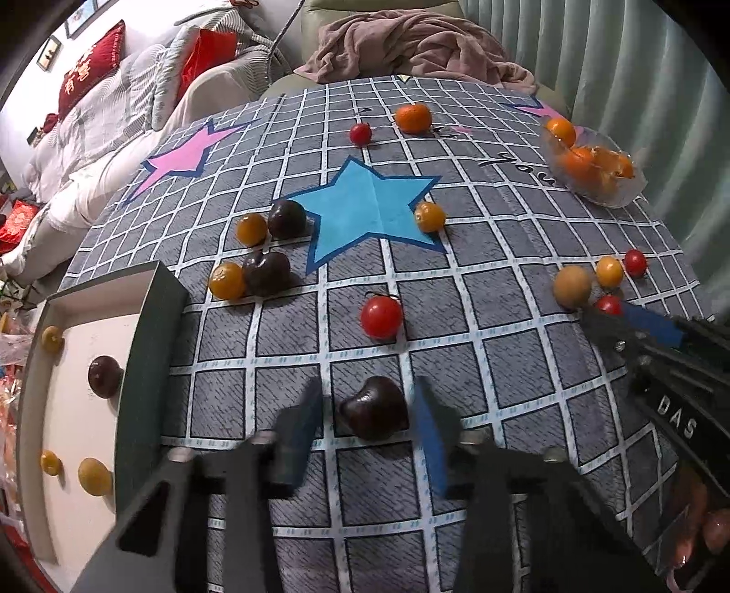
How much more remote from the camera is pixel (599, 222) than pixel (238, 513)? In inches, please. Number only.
5.3

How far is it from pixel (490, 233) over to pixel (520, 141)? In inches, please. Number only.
7.6

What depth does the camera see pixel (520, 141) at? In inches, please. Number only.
10.0

